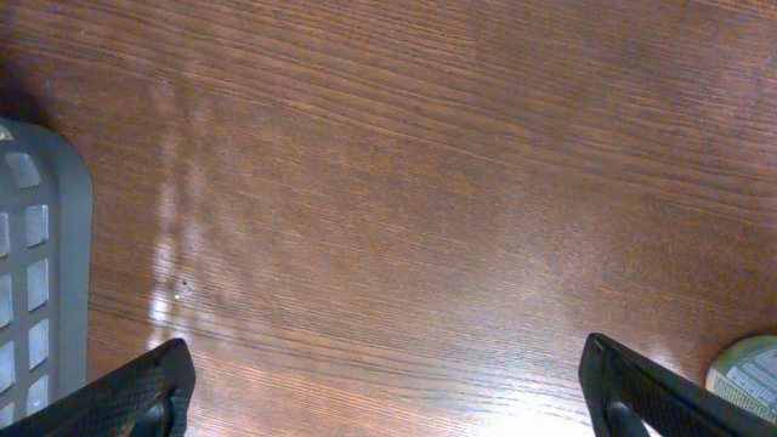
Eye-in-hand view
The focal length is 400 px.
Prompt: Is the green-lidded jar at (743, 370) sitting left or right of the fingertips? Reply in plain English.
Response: Looks like right.

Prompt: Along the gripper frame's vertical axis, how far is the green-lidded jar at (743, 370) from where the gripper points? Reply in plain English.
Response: It's 11.7 centimeters down.

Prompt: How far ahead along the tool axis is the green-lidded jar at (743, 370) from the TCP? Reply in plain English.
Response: The green-lidded jar at (743, 370) is 10.4 centimeters ahead.

